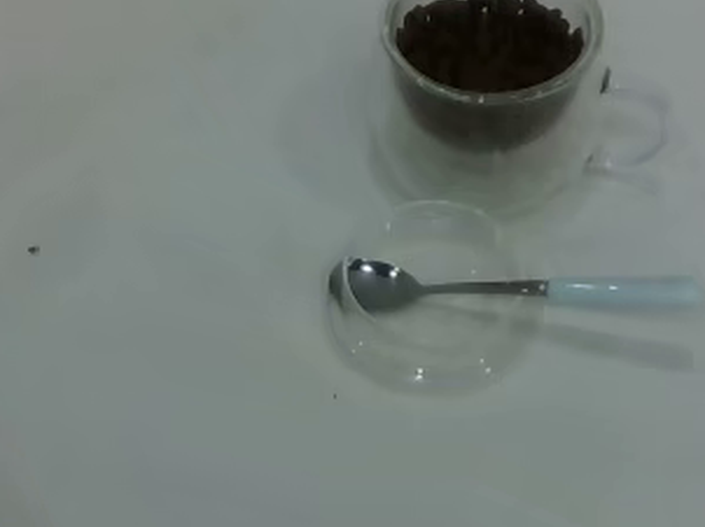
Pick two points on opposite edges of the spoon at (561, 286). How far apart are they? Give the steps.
Physical size ≈ 14.8 cm
Endpoints: (330, 286), (701, 286)
Size in the image = 701 - 330 = 371 px
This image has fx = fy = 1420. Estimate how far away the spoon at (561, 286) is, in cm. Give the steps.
Distance = focal length * physical size / size in the image = 1420 * 14.8 / 371 = 56.6 cm
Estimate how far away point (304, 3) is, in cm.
65.1
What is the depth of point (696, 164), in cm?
59.9
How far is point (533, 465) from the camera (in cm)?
52.8
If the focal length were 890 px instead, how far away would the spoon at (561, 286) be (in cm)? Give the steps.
Distance = focal length * physical size / size in the image = 890 * 14.8 / 371 = 35.5 cm
